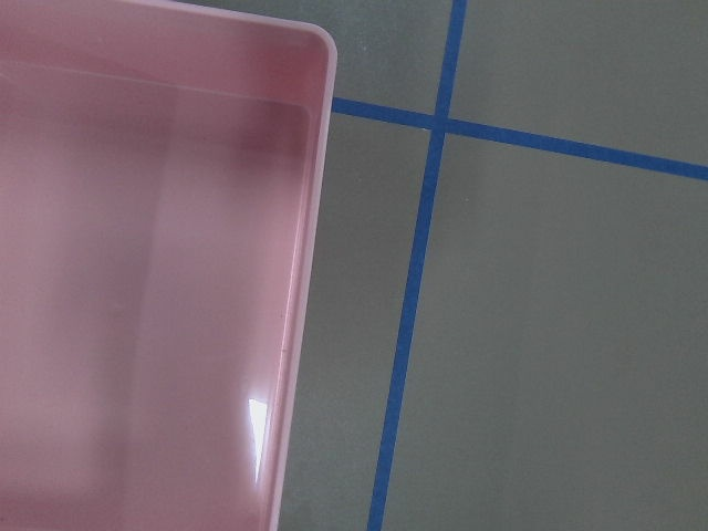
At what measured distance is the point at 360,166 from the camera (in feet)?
1.15

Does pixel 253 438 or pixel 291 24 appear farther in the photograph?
pixel 253 438

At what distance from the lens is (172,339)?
0.34 meters

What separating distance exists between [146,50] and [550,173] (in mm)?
274

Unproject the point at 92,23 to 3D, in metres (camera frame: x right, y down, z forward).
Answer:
(-0.138, -0.126, 0.267)

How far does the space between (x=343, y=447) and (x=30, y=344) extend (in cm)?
21.8

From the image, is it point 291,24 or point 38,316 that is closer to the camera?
point 291,24

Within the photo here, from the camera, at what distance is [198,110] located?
0.34m

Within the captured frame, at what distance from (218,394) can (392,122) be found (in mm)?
220

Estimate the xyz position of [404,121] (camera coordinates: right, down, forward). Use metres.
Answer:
(0.034, -0.099, 0.353)

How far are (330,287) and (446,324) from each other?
8.6 cm

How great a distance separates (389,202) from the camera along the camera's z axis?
0.35 m

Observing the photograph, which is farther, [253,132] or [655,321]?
[655,321]

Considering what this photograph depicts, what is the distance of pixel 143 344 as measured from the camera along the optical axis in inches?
13.34

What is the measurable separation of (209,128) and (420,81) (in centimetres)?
14.7

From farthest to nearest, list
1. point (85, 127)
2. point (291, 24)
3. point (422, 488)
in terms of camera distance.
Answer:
point (422, 488) > point (85, 127) > point (291, 24)

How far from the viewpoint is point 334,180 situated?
13.78 inches

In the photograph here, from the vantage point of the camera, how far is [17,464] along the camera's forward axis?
0.33 meters

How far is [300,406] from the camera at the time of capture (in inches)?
13.85

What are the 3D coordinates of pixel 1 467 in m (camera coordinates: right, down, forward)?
(-0.232, 0.133, 0.333)

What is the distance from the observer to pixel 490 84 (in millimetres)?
358

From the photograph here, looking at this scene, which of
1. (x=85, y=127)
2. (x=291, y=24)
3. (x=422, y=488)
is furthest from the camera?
(x=422, y=488)

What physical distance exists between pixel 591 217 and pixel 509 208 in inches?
2.39
